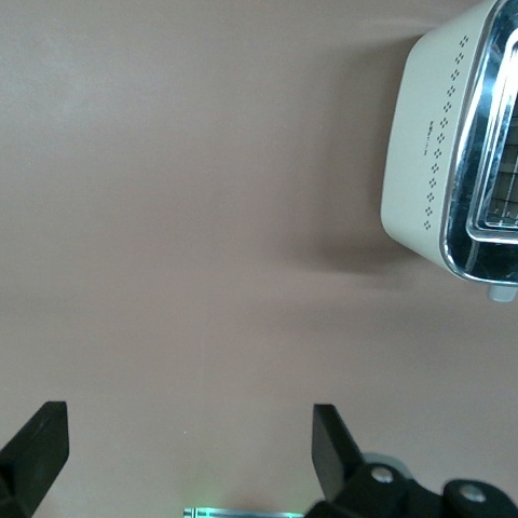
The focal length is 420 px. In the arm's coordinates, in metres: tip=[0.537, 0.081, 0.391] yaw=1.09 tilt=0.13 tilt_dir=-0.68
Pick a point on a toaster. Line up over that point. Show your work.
Toaster: pixel (474, 186)
Going straight down, the gripper lands at: (218, 234)
Gap right in the image ≈ 0.221 m
Gap up in the image ≈ 0.073 m
Image right, in the arm's axes = (cos(yaw), sin(yaw)) = (cos(1.09), sin(1.09)) = (0.462, 0.887)
Image up, in the arm's axes = (-sin(yaw), cos(yaw)) = (-0.887, 0.462)
Move = gap right × image right + gap up × image up = 0.221 × (0.462, 0.887) + 0.073 × (-0.887, 0.462) = (0.037, 0.230) m
Target = tip + move = (0.537, 0.081) + (0.037, 0.230) = (0.574, 0.311) m
Length of the move = √(0.037² + 0.230²) = 0.233 m
Lined up before the move (within 0.02 m)? 0.233 ≥ 0.02, so no
